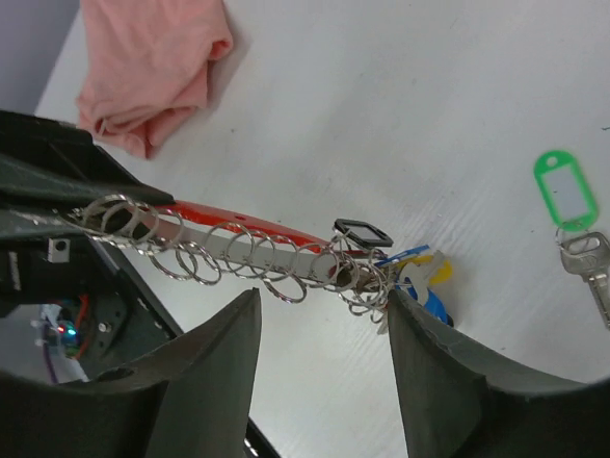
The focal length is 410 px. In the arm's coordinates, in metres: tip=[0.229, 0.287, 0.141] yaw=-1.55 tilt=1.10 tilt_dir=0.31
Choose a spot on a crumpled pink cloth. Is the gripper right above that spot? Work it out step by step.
Crumpled pink cloth: pixel (153, 62)
Spot straight below the gripper: (382, 299)
Gap right in the picture ≈ -0.232 m
Gap up in the picture ≈ 0.218 m
Picture right, in the arm's axes = (cos(yaw), sin(yaw)) = (cos(-1.55), sin(-1.55)) = (0.021, -1.000)
Picture up, in the arm's axes = (-sin(yaw), cos(yaw)) = (1.000, 0.021)
Move = gap right × picture right + gap up × picture up = -0.232 × (0.021, -1.000) + 0.218 × (1.000, 0.021) = (0.213, 0.237) m
New position = tip + move = (0.229, 0.287) + (0.213, 0.237) = (0.442, 0.524) m
Length of the move = √(0.213² + 0.237²) = 0.319 m
Lined up (within 0.02 m)? 0.319 ≥ 0.02, so no
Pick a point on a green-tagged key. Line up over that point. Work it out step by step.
Green-tagged key: pixel (566, 198)
Spot straight below the gripper: (382, 299)
Gap right in the picture ≈ 0.084 m
Gap up in the picture ≈ 0.056 m
Picture right, in the arm's axes = (cos(yaw), sin(yaw)) = (cos(-1.55), sin(-1.55)) = (0.021, -1.000)
Picture up, in the arm's axes = (-sin(yaw), cos(yaw)) = (1.000, 0.021)
Move = gap right × picture right + gap up × picture up = 0.084 × (0.021, -1.000) + 0.056 × (1.000, 0.021) = (0.058, -0.083) m
New position = tip + move = (0.229, 0.287) + (0.058, -0.083) = (0.287, 0.204) m
Length of the move = √(0.058² + (-0.083)²) = 0.101 m
Lined up to begin with (within 0.02 m)? 0.101 ≥ 0.02, so no
